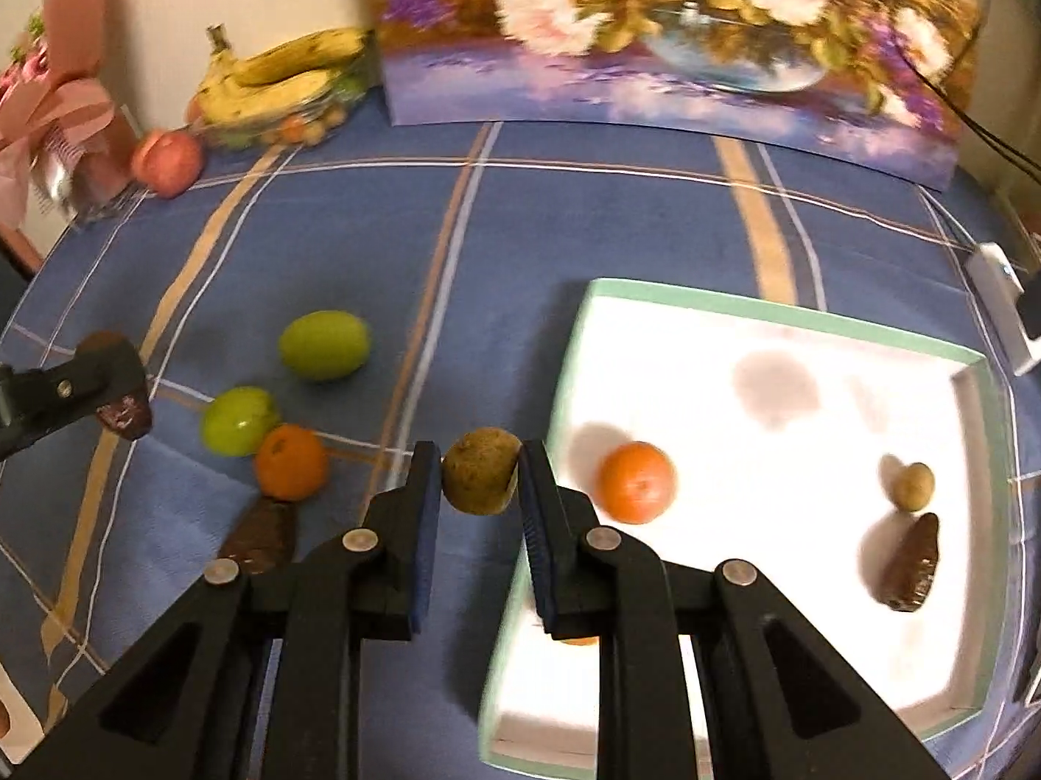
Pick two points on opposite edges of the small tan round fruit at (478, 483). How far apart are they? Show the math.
Physical span ≈ 2.5 cm
Endpoints: (475, 514), (484, 427)
Span in pixels = √((484 - 475)² + (514 - 427)²) = 87 px
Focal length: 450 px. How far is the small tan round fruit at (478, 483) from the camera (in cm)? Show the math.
Depth = focal length × physical span / span in pixels = 450 × 2.5 / 87 = 12.9 cm
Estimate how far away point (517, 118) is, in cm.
35.9
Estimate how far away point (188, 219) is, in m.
0.37
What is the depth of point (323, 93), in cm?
35.9
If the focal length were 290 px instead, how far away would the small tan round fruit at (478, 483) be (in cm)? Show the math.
Depth = focal length × physical span / span in pixels = 290 × 2.5 / 87 = 8.3 cm
